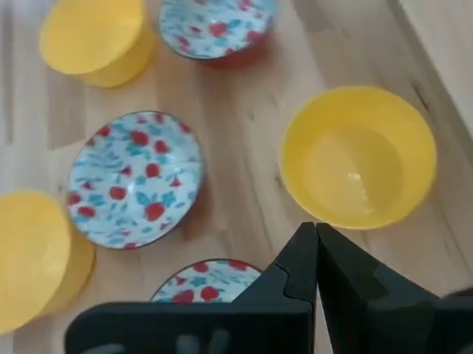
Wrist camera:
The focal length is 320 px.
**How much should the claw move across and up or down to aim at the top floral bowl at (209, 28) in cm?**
left 9.3cm, up 8.9cm

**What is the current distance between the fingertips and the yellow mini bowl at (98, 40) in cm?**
39.0cm

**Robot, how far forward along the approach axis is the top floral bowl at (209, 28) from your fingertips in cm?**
29.0cm

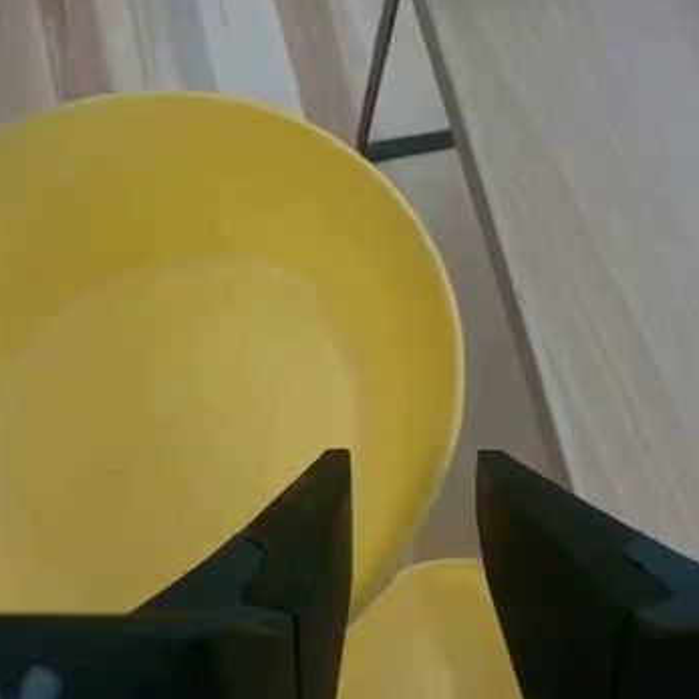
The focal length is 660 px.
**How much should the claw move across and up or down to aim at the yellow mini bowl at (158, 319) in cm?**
left 5.7cm, up 1.0cm

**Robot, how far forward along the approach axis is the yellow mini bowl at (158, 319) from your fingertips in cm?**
5.5cm

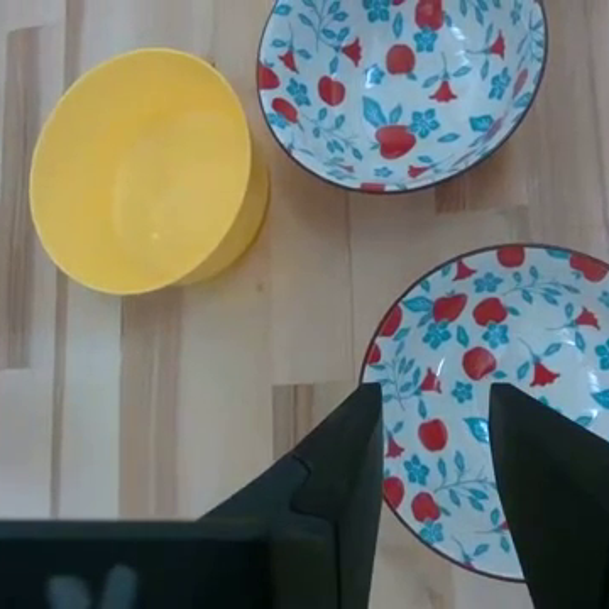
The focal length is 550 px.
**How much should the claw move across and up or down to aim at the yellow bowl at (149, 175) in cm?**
left 14.1cm, up 1.8cm

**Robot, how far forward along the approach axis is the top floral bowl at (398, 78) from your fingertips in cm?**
19.6cm

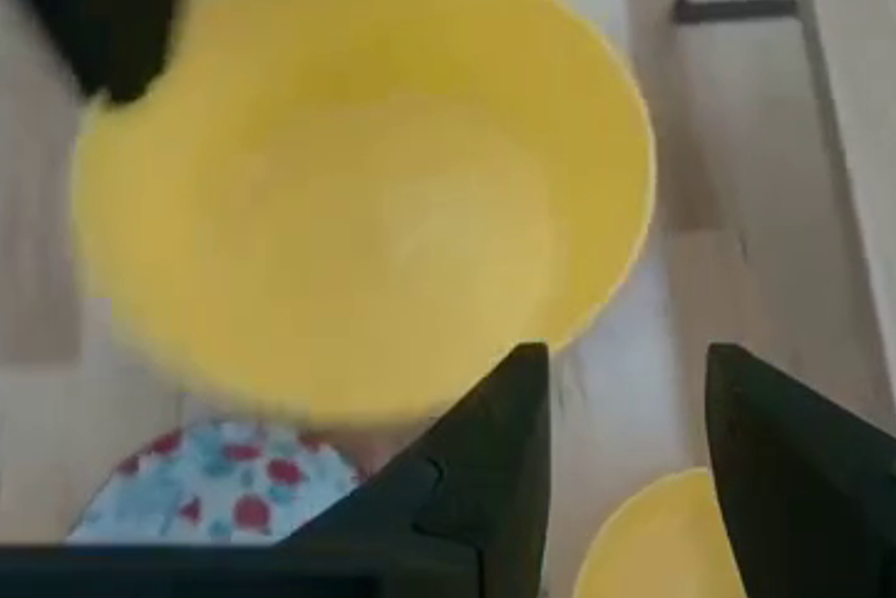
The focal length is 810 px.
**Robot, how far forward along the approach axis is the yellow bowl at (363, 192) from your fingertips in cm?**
9.3cm

